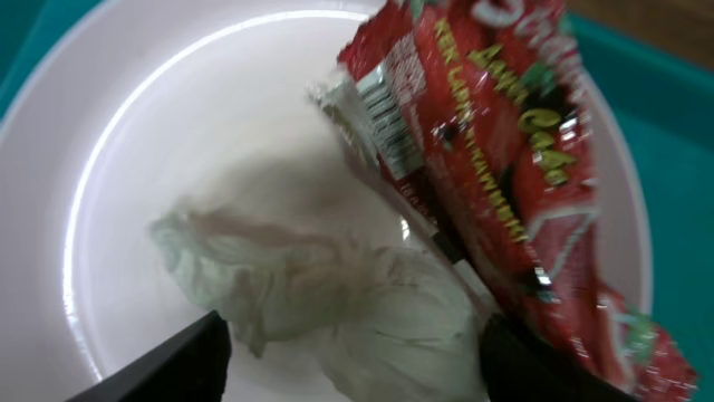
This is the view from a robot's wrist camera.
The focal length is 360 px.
<question>With col = 1 - int(2 * x / width), which index would the smooth white plate at (160, 109) get, column 0 or column 1?</question>
<answer>column 1</answer>
<question>To get the teal tray at (658, 89) out of the picture by the shortest sideways route, do I slide it left or right?</question>
<answer>right</answer>
<question>For someone looking through this camera's viewfinder, is the smooth white plate at (160, 109) on their right or left?</question>
<answer>left</answer>
